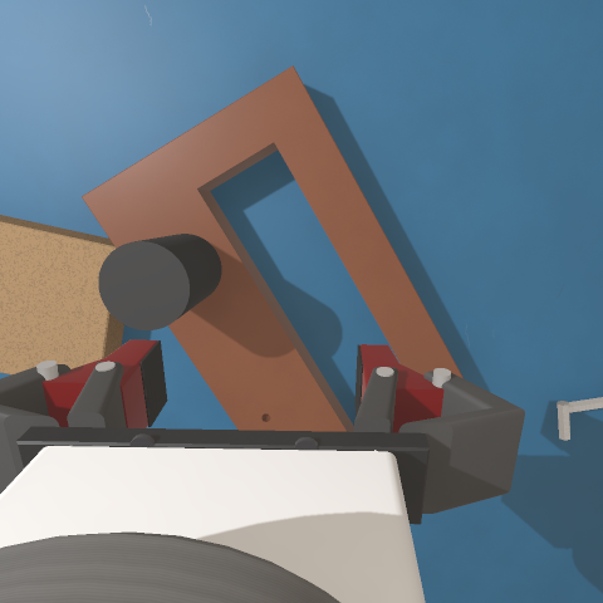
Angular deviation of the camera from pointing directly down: 12 degrees
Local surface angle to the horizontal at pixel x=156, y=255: 0 degrees
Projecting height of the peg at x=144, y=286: 0.062 m
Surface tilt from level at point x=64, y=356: 0 degrees
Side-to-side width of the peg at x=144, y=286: 0.039 m
